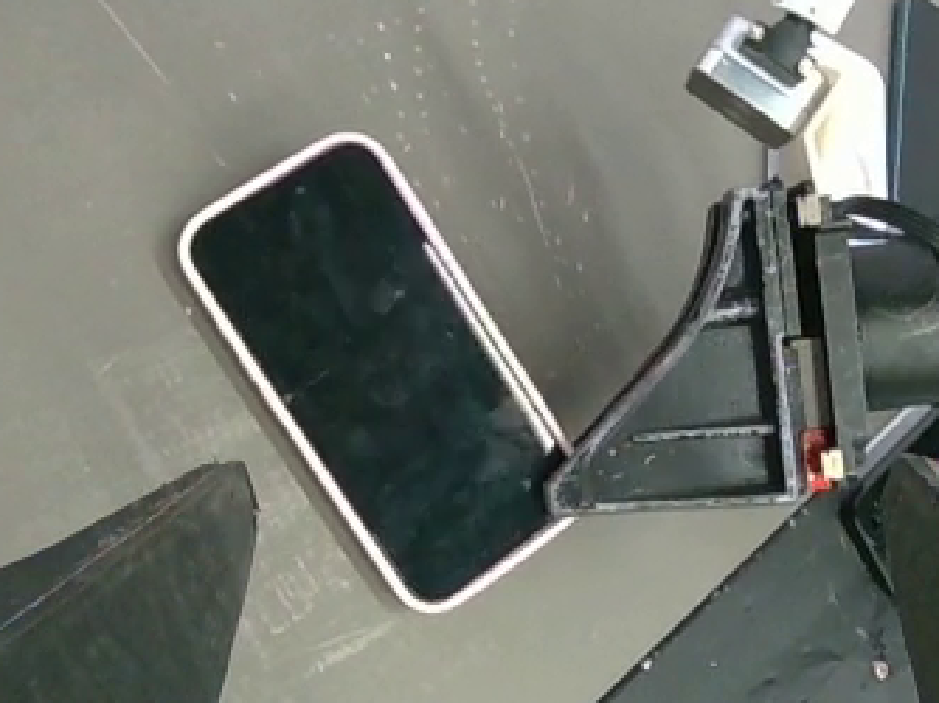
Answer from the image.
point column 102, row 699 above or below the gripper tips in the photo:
below
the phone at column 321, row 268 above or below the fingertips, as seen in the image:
above
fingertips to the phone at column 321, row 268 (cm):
23.5
